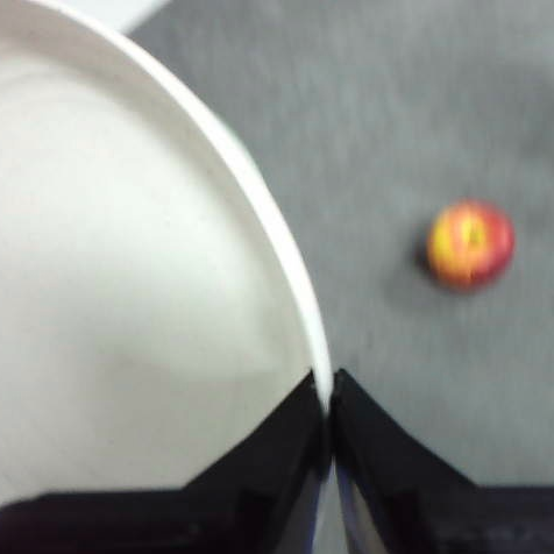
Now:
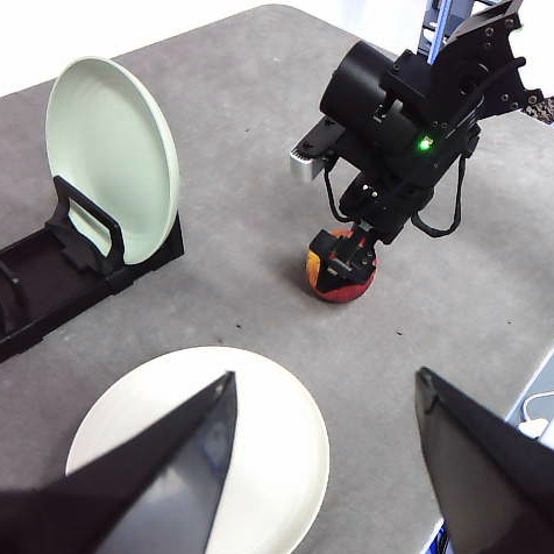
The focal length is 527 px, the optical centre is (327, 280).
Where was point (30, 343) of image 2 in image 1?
hidden
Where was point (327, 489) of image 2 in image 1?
hidden
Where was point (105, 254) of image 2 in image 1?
hidden
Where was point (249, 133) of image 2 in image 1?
[300, 90]
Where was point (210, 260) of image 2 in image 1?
[310, 268]
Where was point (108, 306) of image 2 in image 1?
hidden
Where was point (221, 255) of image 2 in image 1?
[320, 259]
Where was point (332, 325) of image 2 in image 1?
[472, 318]
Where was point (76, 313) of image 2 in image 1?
hidden
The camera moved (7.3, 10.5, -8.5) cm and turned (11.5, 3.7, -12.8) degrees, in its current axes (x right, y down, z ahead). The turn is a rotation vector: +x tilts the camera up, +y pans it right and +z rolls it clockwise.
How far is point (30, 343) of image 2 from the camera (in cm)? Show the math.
Match in image 1: hidden, so can't triangulate
Depth by eye ≈ 49.2 cm
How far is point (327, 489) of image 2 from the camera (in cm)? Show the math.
Match in image 1: hidden, so can't triangulate
Depth by eye ≈ 43.4 cm
